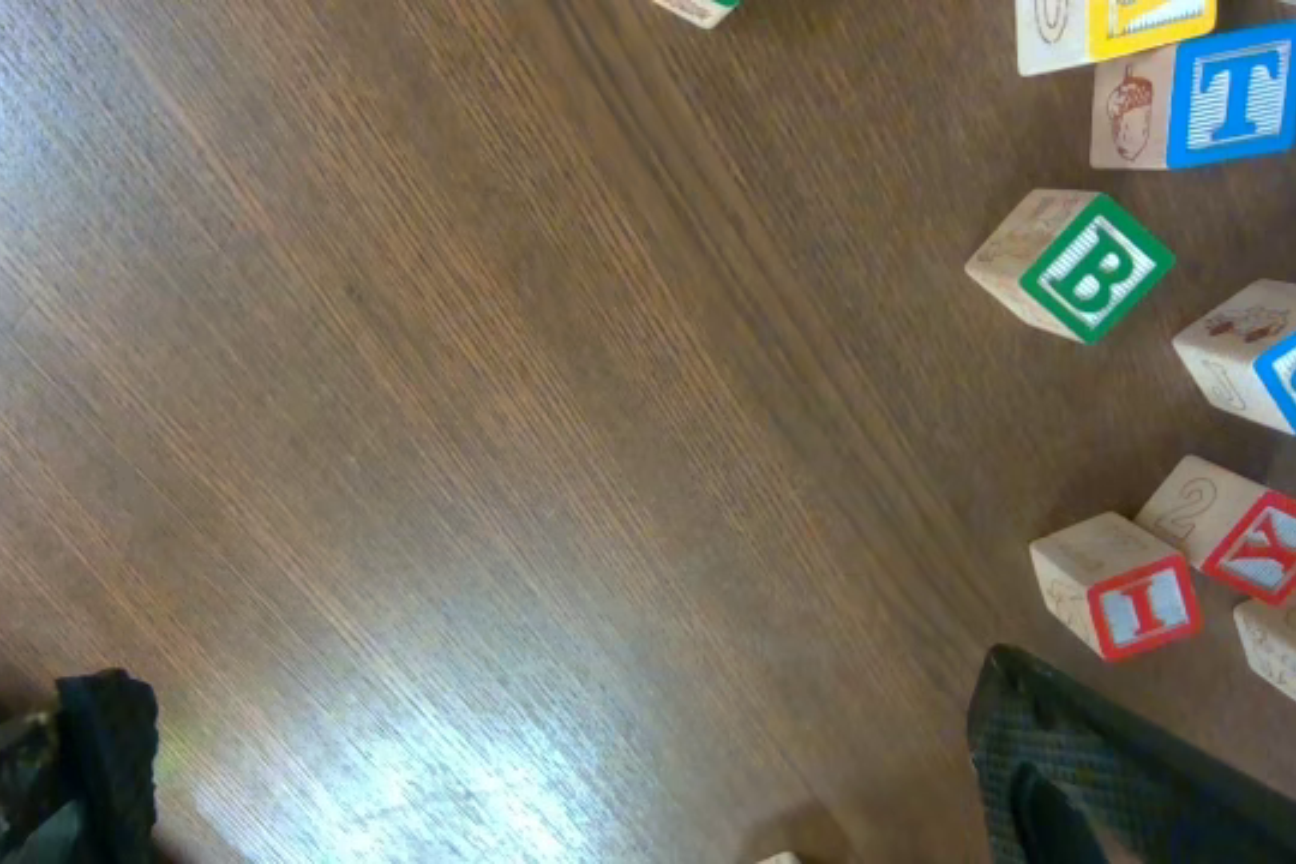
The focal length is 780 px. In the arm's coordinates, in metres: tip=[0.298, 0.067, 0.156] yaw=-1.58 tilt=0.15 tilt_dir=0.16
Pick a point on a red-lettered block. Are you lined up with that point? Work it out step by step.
Red-lettered block: pixel (1218, 514)
Where the gripper would land: (550, 382)
Gap right in the image ≈ 0.208 m
Gap up in the image ≈ -0.034 m
Image right, in the arm's axes = (cos(yaw), sin(yaw)) = (cos(-1.58), sin(-1.58)) = (-0.009, -1.000)
Image up, in the arm's axes = (-sin(yaw), cos(yaw)) = (1.000, -0.009)
Move = gap right · image right + gap up · image up = 0.208 · (-0.009, -1.000) + (-0.034) · (1.000, -0.009) = (-0.036, -0.208) m
New position = tip + move = (0.298, 0.067) + (-0.036, -0.208) = (0.262, -0.141) m
Distance to move = √((-0.036)² + (-0.208)²) = 0.211 m
Lined up (within 0.02 m)? 0.211 ≥ 0.02, so no
